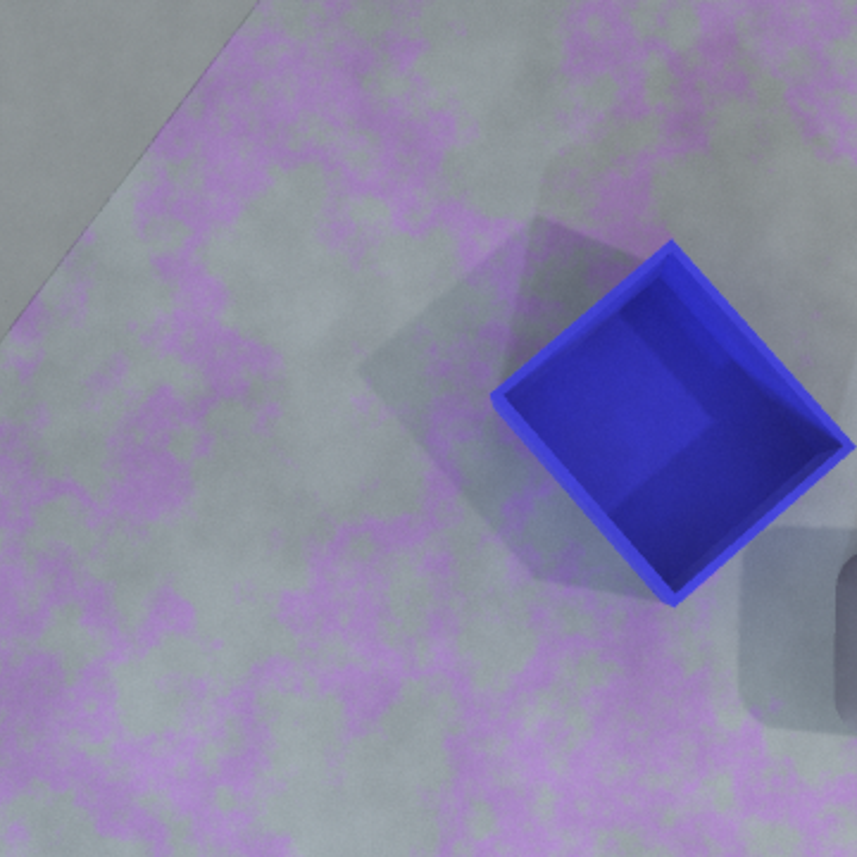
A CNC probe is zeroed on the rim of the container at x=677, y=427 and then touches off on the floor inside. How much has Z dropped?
1.7 inches
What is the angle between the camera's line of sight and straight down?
7°
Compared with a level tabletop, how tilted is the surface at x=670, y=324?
0°
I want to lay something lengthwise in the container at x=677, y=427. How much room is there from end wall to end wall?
3.8 inches
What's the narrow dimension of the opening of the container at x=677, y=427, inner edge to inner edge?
3.3 inches
